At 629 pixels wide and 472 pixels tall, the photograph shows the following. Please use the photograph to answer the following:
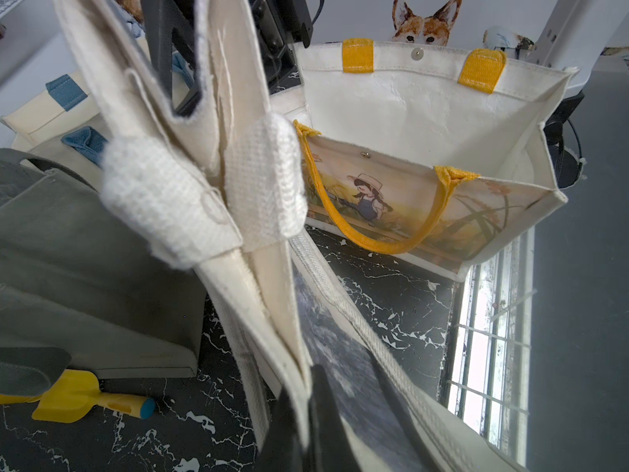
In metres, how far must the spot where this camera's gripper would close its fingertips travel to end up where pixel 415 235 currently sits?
0.278

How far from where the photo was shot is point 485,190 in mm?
244

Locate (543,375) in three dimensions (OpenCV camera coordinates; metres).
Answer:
(0.301, 0.172, 0.358)

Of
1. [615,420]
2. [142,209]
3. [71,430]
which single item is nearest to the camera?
[142,209]

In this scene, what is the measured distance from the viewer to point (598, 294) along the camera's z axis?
15.23 inches

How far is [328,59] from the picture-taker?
13.44 inches

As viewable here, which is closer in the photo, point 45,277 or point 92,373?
point 45,277

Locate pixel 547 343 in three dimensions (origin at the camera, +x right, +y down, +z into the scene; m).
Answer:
(0.318, 0.138, 0.372)

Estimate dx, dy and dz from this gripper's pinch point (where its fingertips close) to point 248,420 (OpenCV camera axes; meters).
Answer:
(-0.093, 0.197, 0.283)

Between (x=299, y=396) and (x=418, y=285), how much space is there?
392 mm

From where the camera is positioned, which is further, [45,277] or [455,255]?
[455,255]

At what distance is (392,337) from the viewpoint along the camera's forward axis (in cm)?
40.0

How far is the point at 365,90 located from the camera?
0.362m

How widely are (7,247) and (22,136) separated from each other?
0.215m

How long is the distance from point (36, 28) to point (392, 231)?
66.9 centimetres

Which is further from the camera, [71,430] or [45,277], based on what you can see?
[71,430]

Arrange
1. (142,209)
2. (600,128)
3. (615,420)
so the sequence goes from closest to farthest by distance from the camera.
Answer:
(142,209) → (615,420) → (600,128)

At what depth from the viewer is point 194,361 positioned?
414mm

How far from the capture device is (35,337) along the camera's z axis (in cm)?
24.4

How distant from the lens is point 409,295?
42.2 centimetres

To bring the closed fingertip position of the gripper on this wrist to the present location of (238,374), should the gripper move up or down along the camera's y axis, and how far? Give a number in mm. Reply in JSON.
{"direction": "down", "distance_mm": 151}

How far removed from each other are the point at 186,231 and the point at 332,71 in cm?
35.7

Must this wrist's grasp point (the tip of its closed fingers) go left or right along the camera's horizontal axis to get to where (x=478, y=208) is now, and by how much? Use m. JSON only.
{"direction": "right", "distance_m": 0.168}

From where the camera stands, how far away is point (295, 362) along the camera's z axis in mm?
83

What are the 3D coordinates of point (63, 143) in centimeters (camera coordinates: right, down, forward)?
(-32.7, -11.2, 33.2)

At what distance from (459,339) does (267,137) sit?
0.420 metres

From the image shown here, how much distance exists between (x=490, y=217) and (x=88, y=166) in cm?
51.2
